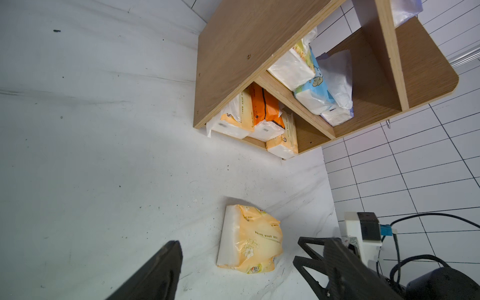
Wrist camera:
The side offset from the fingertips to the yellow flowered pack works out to 1.1 cm right.
